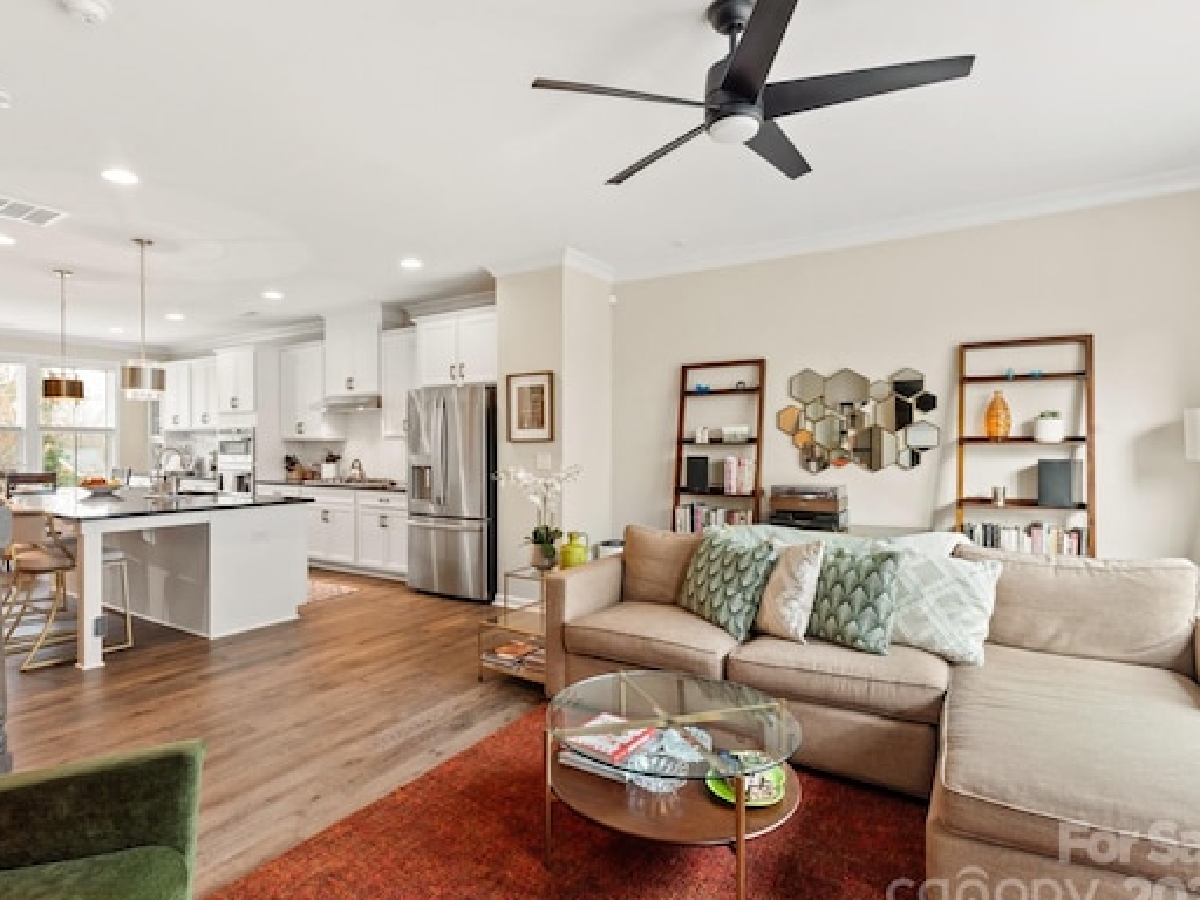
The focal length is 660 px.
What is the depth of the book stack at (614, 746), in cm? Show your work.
Endpoints: (558, 759), (658, 730)
True size ≈ 32.0 cm
Size in pixels = sqrt((658 - 558)^2 + (759 - 730)^2) = 104 px
Depth = focal length * true size / size in pixels = 660 * 32.0 / 104 = 203.1 cm
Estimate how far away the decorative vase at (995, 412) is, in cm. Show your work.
Endpoints: (997, 390), (997, 440)
True size ≈ 29.2 cm
Size in pixels = 440 - 390 = 50 px
Depth = focal length * true size / size in pixels = 660 * 29.2 / 50 = 385.4 cm
